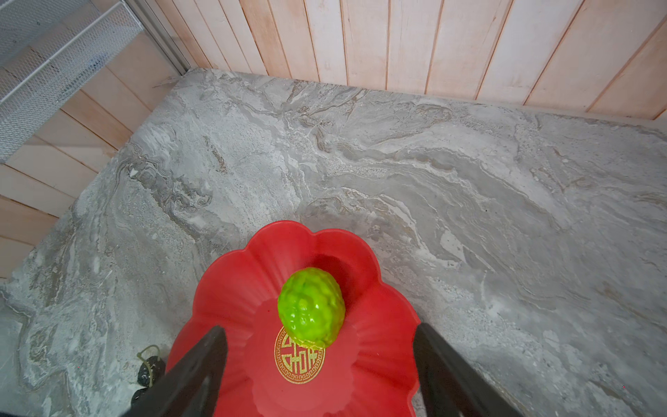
Could you estimate how far the bumpy green ball is from the gripper's fingertips in each direction? Please give signed x, y, z in centimetres, where the axes are x right, y down, z forward. (-0.4, 3.5, 11.7)
what's the x/y/z offset of the gold emblem from the fingertips in centimetres? camera axes: x right, y down, z forward (-1.8, 11.3, 16.3)
